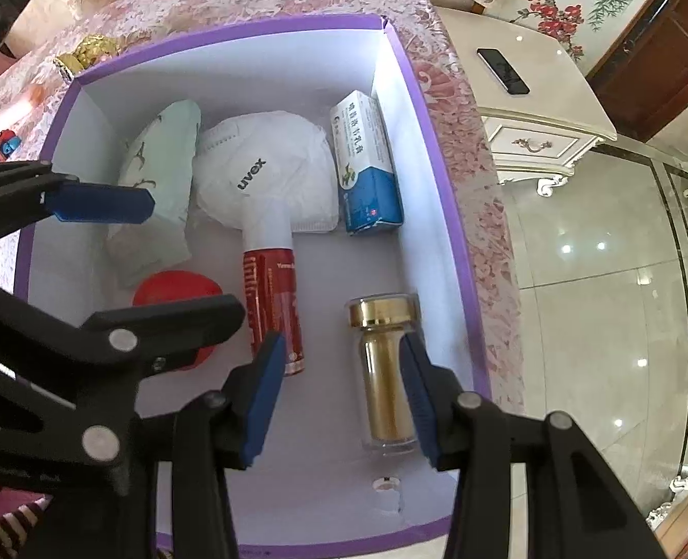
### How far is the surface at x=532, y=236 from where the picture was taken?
103 cm

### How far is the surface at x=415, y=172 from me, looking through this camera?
17 cm

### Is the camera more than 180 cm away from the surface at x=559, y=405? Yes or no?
no

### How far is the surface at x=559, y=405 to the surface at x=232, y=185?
125 cm

